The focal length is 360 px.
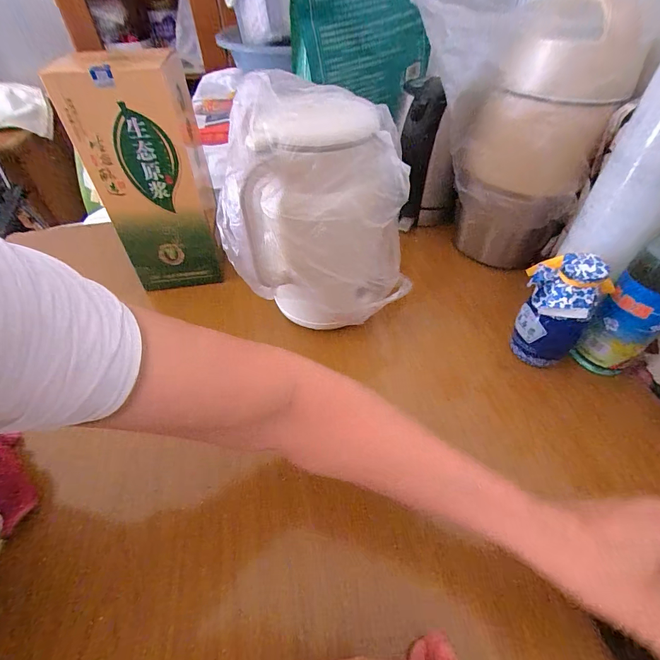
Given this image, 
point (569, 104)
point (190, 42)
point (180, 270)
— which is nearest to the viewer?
point (569, 104)

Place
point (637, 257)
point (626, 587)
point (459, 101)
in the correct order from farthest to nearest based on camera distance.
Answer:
point (459, 101)
point (637, 257)
point (626, 587)

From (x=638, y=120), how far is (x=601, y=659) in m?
0.437

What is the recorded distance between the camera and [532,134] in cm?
41.8

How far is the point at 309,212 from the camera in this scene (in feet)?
1.148

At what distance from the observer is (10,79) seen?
4.884 ft

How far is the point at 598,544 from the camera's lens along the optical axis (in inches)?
8.41

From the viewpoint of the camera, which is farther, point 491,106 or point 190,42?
point 190,42

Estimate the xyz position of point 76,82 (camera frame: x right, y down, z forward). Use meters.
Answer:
(-0.264, -0.258, 0.373)

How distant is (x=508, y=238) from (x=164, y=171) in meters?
0.482

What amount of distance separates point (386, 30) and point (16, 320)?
764 millimetres

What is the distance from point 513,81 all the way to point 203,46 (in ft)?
5.390

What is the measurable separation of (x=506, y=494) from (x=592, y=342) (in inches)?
10.59

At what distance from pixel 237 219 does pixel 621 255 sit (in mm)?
389

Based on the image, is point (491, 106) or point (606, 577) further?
point (491, 106)

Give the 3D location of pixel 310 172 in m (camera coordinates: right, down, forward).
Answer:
(-0.018, -0.144, 0.327)

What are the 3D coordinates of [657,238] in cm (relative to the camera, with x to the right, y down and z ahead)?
(31.0, -8.7, 34.0)

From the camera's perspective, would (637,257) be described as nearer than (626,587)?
No

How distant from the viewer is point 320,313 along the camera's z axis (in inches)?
17.49

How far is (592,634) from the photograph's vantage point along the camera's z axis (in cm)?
27.6

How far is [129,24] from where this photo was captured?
5.089 feet

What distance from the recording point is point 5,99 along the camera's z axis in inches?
53.29

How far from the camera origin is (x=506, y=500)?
0.761 ft
